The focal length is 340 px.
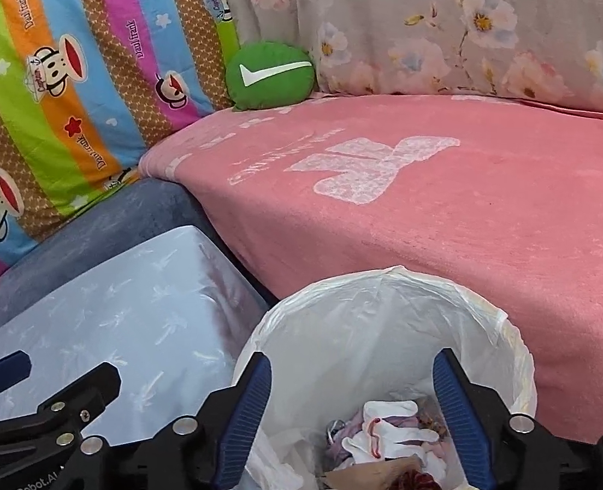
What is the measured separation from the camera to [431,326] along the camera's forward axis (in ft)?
1.103

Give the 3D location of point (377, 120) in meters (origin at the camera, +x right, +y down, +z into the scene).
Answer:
(0.167, -0.293, 0.740)

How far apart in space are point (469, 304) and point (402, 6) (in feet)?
2.951

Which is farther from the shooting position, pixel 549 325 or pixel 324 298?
pixel 324 298

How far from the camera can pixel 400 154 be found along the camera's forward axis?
533 millimetres

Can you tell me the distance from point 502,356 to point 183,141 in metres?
1.097

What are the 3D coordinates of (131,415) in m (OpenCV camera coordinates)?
(-0.178, 0.163, 0.280)

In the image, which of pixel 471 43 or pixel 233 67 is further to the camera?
pixel 233 67

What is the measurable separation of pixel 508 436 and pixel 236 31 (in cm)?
149.9

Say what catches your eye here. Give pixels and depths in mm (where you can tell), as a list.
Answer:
- dark red scrunchie [413, 486]: 285 mm
- striped monkey-print cover [48, 63]
- green round cushion [272, 72]: 1179 mm
- pink blanket [513, 216]: 327 mm
- white plastic liner [459, 308]: 292 mm

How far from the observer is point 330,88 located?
1.194 metres

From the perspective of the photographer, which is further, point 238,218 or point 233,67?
point 233,67

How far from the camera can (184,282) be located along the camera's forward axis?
1.489ft

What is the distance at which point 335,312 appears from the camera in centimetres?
35.8

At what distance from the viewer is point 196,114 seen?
3.951 feet

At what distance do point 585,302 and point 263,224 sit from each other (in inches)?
18.43

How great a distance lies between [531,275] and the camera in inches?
9.94

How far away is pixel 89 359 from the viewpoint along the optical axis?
36.8 cm
